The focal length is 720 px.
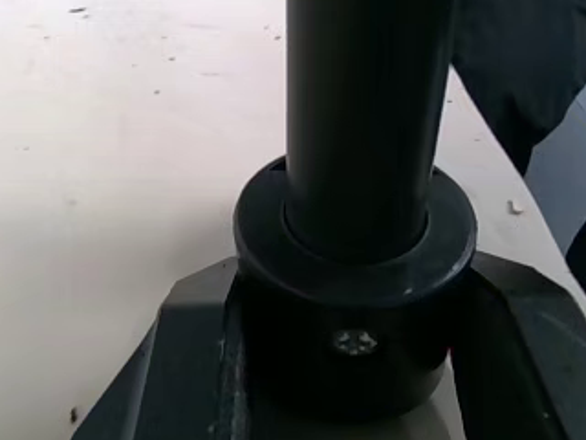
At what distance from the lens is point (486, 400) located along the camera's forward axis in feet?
0.25

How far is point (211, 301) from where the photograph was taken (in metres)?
0.08

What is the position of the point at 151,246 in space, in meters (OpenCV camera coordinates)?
(-0.022, 0.004, 0.112)

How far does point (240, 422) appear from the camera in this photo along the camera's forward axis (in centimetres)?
7.2

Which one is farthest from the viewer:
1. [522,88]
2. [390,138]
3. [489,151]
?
[522,88]

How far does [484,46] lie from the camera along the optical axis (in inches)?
21.82

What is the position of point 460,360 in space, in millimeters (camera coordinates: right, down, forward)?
(20, 16, 85)

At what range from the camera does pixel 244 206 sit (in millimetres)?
83

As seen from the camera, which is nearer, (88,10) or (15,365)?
(15,365)

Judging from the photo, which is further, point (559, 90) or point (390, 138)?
point (559, 90)

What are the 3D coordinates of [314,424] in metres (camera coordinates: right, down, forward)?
(0.003, 0.027, 0.095)

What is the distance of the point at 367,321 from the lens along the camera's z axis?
0.252 ft

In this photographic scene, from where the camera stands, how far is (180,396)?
65 mm

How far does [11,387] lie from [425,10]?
7.1 centimetres

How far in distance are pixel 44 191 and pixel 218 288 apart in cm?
5.2

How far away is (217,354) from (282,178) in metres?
0.03

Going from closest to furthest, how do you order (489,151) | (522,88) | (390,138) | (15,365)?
(390,138) < (15,365) < (489,151) < (522,88)

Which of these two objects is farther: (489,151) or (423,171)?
(489,151)

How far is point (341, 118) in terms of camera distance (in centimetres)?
6.8

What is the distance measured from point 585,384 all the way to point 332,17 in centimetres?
4.0

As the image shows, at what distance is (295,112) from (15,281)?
5.7 centimetres

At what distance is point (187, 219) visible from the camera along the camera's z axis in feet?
0.38

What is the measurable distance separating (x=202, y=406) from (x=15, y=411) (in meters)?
0.04
